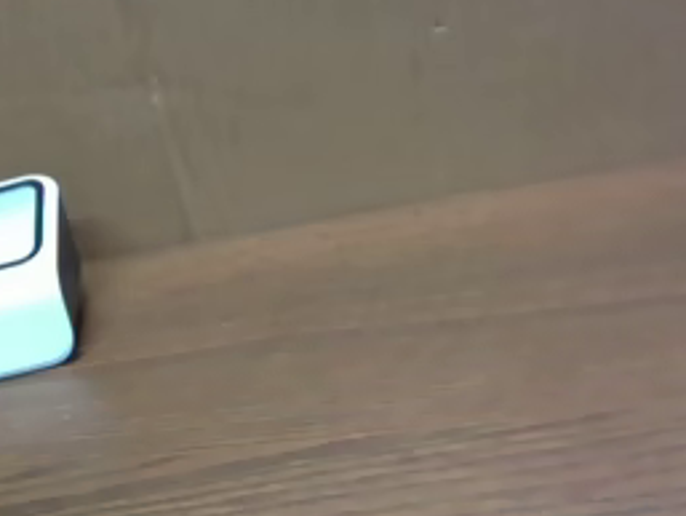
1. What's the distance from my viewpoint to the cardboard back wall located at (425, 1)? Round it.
57 centimetres.
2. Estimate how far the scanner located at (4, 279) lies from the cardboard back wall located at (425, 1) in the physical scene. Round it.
31 centimetres.
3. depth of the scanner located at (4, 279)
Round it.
49 centimetres.
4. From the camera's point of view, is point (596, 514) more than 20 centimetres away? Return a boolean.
True
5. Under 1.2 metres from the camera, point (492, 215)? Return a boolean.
True
